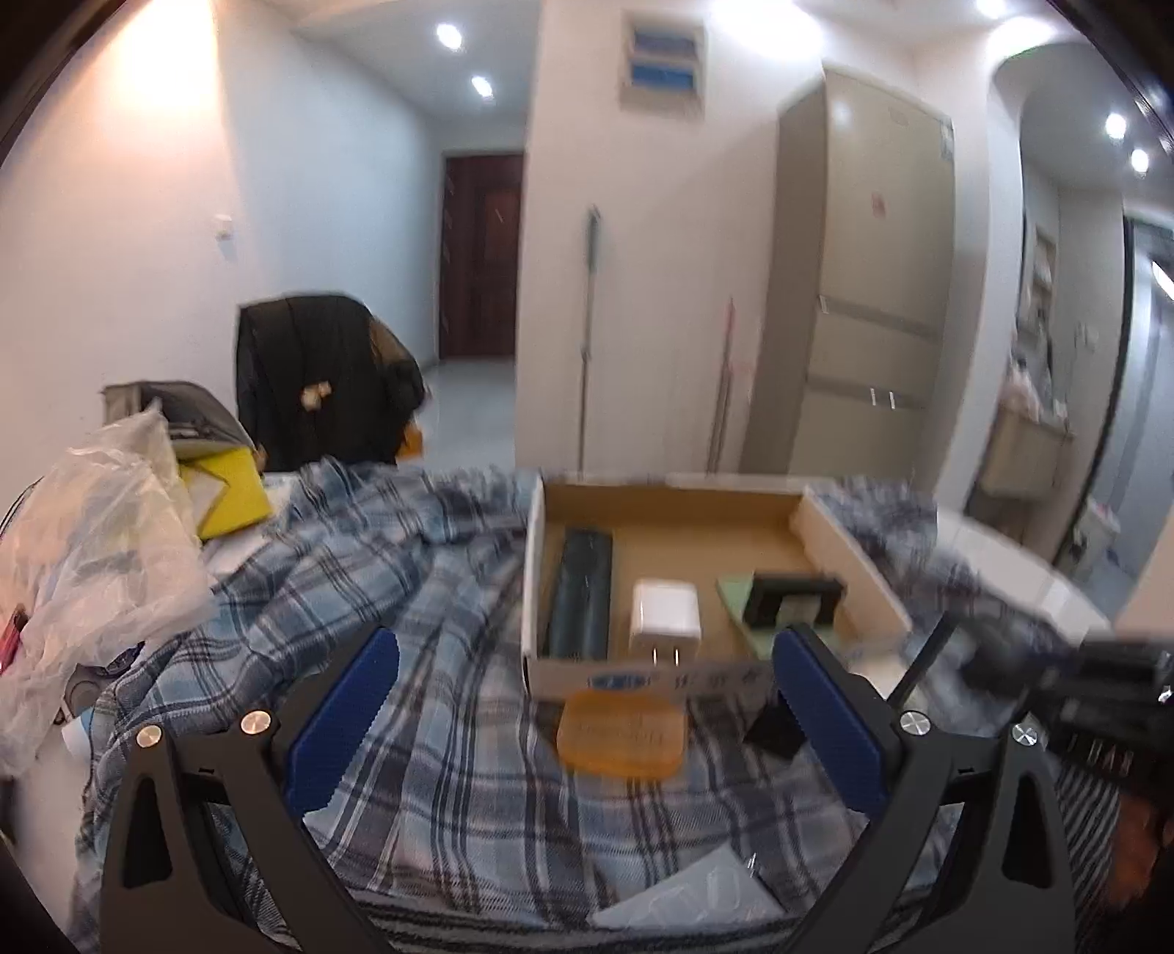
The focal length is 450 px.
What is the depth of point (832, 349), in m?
1.169
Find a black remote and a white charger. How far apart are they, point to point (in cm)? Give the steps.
Black remote: at (580, 591), depth ≈ 29.1 cm
White charger: at (665, 613), depth ≈ 25.8 cm
Gap across the image ≈ 5.1 cm
Depth gap = 29.1 - 25.8 = 3.3 cm
Straight-line distance = sqrt(gap across the image^2 + depth gap^2) = sqrt(5.1^2 + 3.3^2) = 6.1 cm
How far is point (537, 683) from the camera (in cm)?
21.6
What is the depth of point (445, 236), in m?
3.700
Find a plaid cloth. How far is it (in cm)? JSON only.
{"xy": [412, 632], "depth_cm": 26.4}
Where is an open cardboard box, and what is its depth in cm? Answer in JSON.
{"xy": [852, 547], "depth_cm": 30.4}
